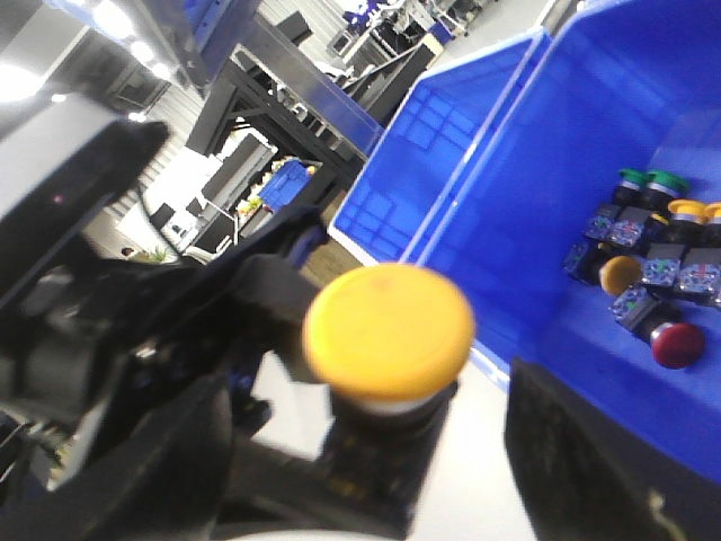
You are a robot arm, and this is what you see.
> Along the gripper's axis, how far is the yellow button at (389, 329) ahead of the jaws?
The axial distance from the jaws to the yellow button at (389, 329) is 1.2 centimeters.
